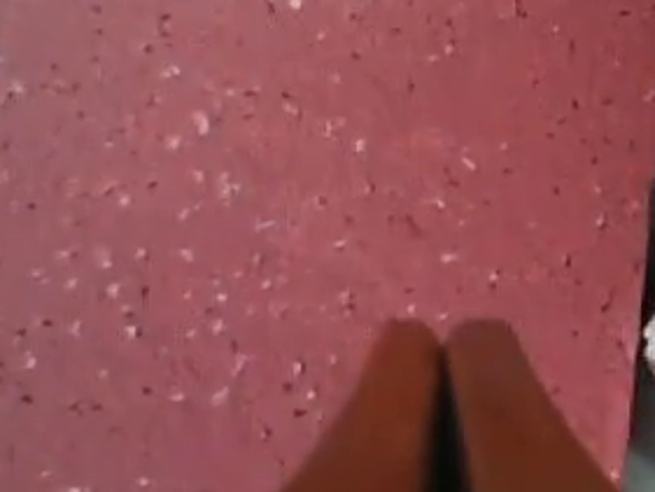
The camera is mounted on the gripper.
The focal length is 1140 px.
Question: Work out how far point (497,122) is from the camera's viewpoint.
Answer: 18.2 cm

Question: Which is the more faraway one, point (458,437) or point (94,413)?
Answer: Point (94,413)

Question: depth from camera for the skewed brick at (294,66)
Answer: 18.6 cm

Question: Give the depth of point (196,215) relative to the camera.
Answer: 18.7 cm

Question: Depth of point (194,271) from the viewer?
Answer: 18.7 cm

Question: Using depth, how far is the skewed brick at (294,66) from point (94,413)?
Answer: 6.3 cm

